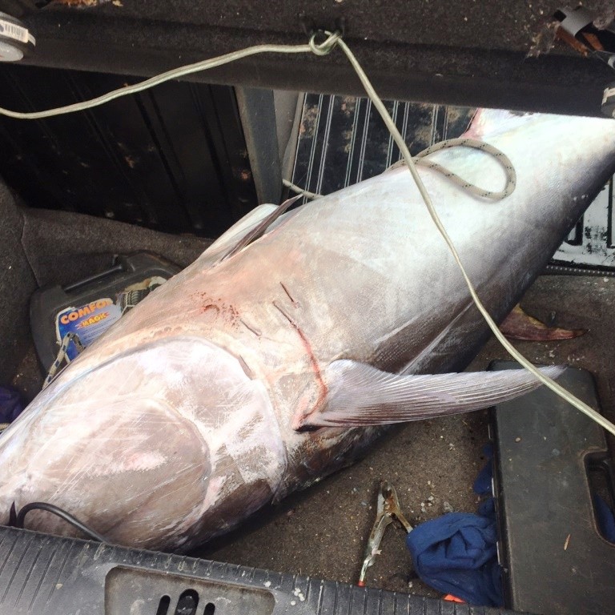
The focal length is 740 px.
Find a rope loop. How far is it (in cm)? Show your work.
Location: (457, 178)
Edges: (398, 160), (516, 179)
Span in pixels = √((516 − 398)² + (179 − 160)²) = 120 px
Real span ≈ 18.3 cm
Depth = focal length × real span / span in pixels = 740 × 18.3 / 120 = 112.8 cm
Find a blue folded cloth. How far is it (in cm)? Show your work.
Location: (461, 548)
Edges: (455, 594), (486, 445)
Span in pixels = √((486 − 455)² + (594 − 445)²) = 152 px
Real span ≈ 23.5 cm
Depth = focal length × real span / span in pixels = 740 × 23.5 / 152 = 114.4 cm
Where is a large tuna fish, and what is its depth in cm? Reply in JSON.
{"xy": [296, 347], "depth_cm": 95.5}
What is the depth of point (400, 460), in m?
1.29
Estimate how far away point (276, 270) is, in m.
1.00
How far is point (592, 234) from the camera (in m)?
1.44
